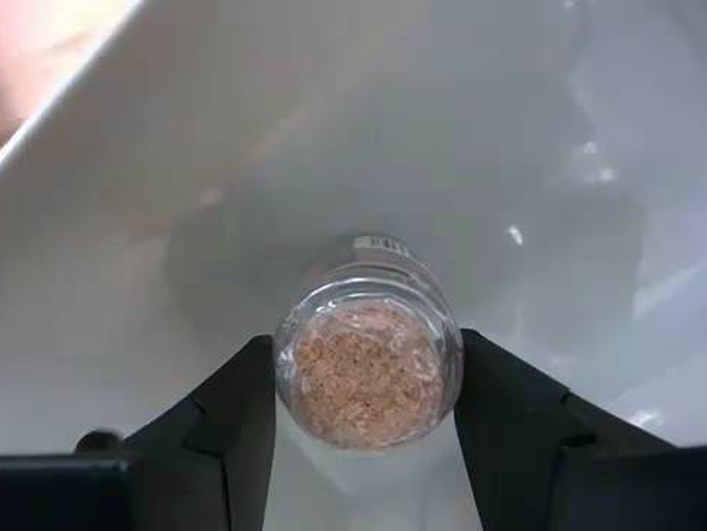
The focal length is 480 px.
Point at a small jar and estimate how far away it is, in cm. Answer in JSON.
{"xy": [366, 338], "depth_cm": 8.5}
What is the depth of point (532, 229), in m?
0.129
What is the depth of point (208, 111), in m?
0.132
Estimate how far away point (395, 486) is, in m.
0.159
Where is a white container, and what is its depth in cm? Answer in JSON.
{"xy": [529, 133], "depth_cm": 12.3}
